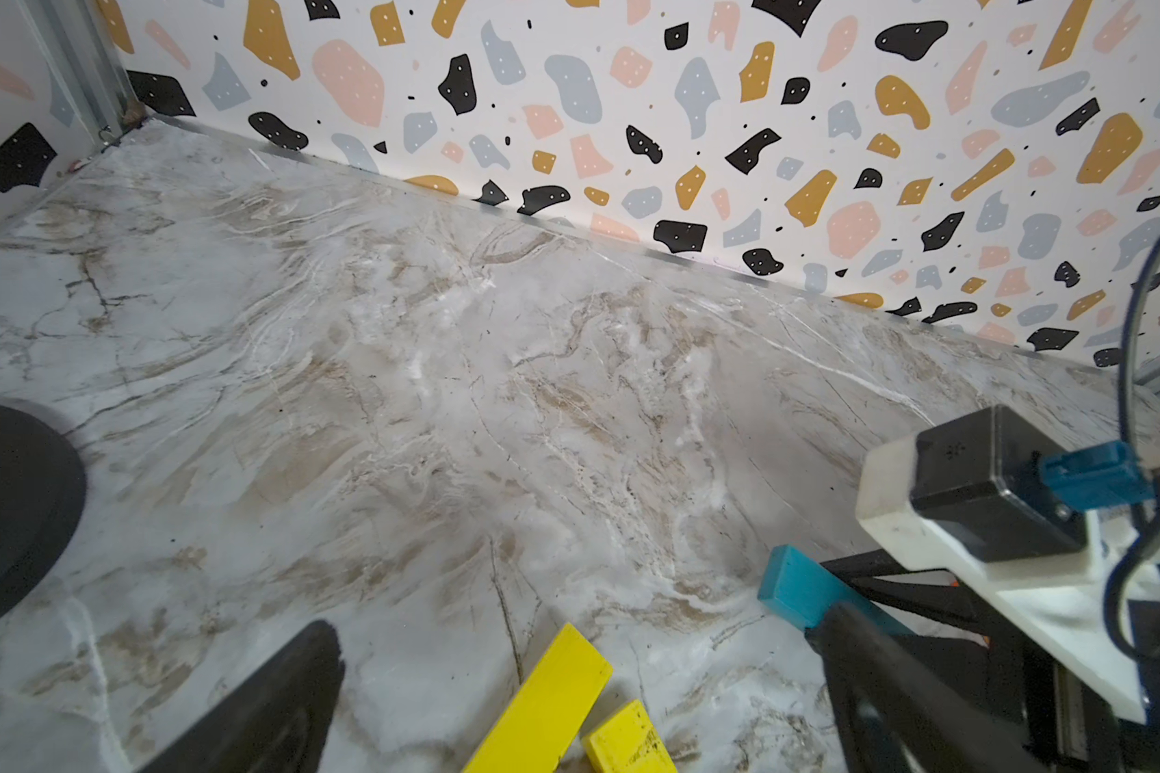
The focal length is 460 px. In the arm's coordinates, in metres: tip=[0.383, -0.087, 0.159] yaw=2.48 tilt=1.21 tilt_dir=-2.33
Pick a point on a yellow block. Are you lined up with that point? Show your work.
Yellow block: pixel (536, 728)
Where the gripper would land if lowered vertically: (475, 733)
Offset right in the image ≈ 0.025 m
Offset up in the image ≈ 0.000 m
Image right, in the arm's axes = (cos(yaw), sin(yaw)) = (cos(2.48), sin(2.48)) = (-0.789, 0.614)
Image up, in the arm's axes = (-sin(yaw), cos(yaw)) = (-0.614, -0.789)
Move = offset right × image right + offset up × image up = 0.025 × (-0.789, 0.614) + 0.000 × (-0.614, -0.789) = (-0.020, 0.015) m
New position = tip + move = (0.383, -0.087) + (-0.020, 0.015) = (0.363, -0.072) m
Length of the move = √((-0.020)² + 0.015²) = 0.025 m
Lined up (within 0.02 m)? 0.025 ≥ 0.02, so no
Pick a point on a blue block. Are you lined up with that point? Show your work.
Blue block: pixel (801, 589)
Where the gripper would land if lowered vertically: (475, 733)
Offset right in the image ≈ 0.148 m
Offset up in the image ≈ 0.053 m
Image right, in the arm's axes = (cos(yaw), sin(yaw)) = (cos(2.48), sin(2.48)) = (-0.789, 0.614)
Image up, in the arm's axes = (-sin(yaw), cos(yaw)) = (-0.614, -0.789)
Move = offset right × image right + offset up × image up = 0.148 × (-0.789, 0.614) + 0.053 × (-0.614, -0.789) = (-0.149, 0.049) m
New position = tip + move = (0.383, -0.087) + (-0.149, 0.049) = (0.234, -0.038) m
Length of the move = √((-0.149)² + 0.049²) = 0.157 m
Lined up (within 0.02 m)? 0.157 ≥ 0.02, so no
